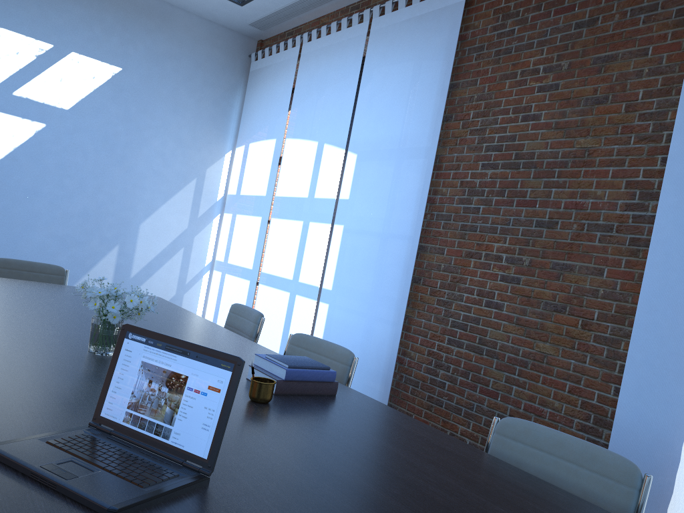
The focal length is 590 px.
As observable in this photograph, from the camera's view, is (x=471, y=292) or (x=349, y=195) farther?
(x=349, y=195)

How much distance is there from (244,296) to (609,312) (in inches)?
174

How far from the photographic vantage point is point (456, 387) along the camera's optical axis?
4.30 metres

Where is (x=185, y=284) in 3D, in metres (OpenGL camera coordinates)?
(-2.03, -0.05, -7.67)

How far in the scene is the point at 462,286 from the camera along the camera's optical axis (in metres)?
4.38

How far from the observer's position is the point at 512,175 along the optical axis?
4.15 metres

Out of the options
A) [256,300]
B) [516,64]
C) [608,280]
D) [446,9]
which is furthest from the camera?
[256,300]

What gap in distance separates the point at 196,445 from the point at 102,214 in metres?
6.25

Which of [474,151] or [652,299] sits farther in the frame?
[474,151]

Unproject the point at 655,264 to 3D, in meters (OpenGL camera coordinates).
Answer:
(1.70, 0.09, -3.20)

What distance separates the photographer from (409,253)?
15.7 feet

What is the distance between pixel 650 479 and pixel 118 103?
6.78 metres

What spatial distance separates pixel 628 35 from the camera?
3589 millimetres

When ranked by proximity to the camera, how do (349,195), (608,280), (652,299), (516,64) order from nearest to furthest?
(652,299), (608,280), (516,64), (349,195)

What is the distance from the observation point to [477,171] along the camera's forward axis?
441cm

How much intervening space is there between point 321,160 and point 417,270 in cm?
186

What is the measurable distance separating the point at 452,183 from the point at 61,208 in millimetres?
4549

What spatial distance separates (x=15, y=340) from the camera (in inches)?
91.0

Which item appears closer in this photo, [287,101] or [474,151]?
[474,151]

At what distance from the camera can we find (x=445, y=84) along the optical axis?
15.4ft

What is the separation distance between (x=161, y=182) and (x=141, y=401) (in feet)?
20.7

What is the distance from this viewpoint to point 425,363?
4583mm

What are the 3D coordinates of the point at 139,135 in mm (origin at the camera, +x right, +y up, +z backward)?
(-2426, 1726, -7084)
